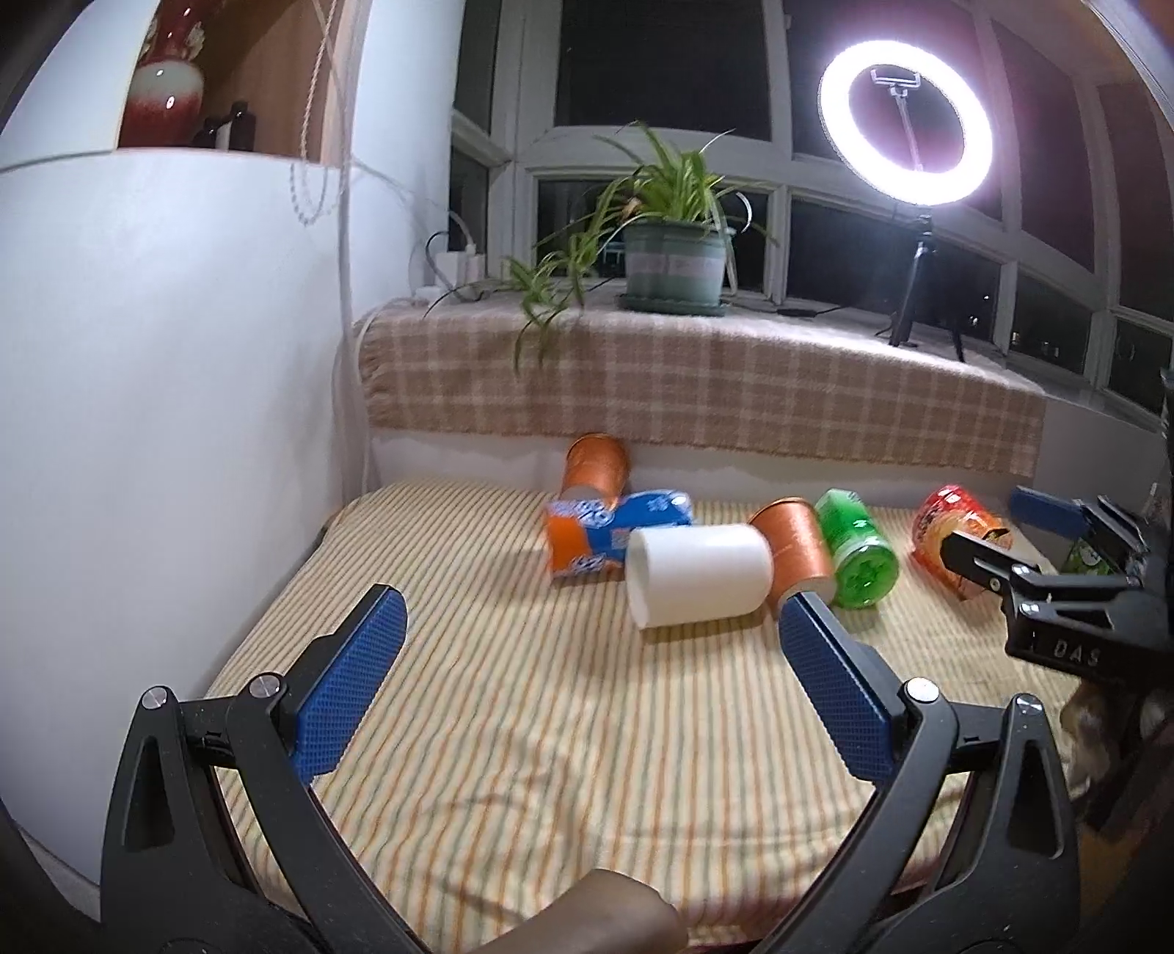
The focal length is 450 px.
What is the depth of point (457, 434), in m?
0.505
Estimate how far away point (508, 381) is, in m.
0.470
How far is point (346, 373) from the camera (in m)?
0.472
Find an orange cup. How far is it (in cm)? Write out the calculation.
Position in the image: (596, 472)
Opposite edges: (565, 462), (628, 475)
Size in pixels = √((628 − 565)² + (475 − 462)²) = 64 px
True size ≈ 6.5 cm
Depth = focal length × true size ÷ size in pixels = 450 × 6.5 ÷ 64 = 45.7 cm
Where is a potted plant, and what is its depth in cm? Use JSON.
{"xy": [666, 207], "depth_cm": 47.0}
